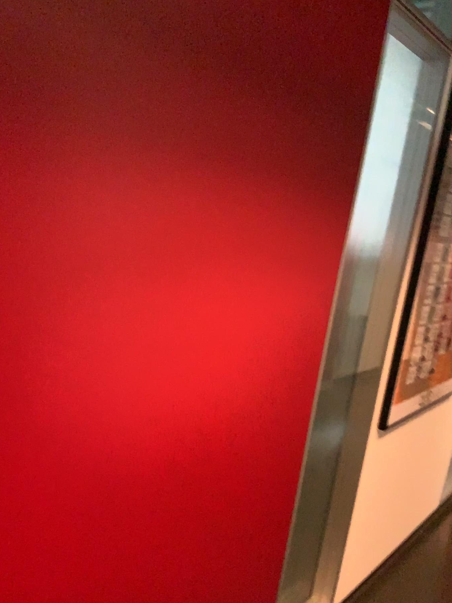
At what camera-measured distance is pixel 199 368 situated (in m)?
1.14

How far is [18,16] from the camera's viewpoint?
69cm

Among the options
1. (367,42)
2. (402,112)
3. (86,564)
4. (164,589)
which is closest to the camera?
(86,564)

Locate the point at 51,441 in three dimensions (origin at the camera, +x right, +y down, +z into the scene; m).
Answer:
(-0.29, 0.23, 0.88)

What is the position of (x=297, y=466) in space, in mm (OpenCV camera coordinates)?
(213, 491, 1595)

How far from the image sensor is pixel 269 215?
3.96ft

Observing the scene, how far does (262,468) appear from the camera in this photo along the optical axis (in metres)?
1.45

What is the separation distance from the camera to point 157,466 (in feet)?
3.65

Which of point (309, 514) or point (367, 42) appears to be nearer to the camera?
point (367, 42)

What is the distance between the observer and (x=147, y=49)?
844 millimetres

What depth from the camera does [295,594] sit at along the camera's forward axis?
2.15 metres

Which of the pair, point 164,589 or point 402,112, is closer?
point 164,589

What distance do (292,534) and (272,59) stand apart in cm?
177

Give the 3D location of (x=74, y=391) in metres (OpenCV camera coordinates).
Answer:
(-0.25, 0.15, 0.90)

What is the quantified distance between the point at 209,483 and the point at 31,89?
0.94m

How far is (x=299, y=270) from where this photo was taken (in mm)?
1362

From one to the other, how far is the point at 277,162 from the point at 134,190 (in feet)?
1.35

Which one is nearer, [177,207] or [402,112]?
[177,207]

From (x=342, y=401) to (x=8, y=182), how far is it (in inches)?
61.4

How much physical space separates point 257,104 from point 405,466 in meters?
1.99

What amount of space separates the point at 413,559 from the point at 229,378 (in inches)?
80.3

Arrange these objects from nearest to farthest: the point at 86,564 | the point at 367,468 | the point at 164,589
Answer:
the point at 86,564 < the point at 164,589 < the point at 367,468

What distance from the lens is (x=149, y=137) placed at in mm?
890
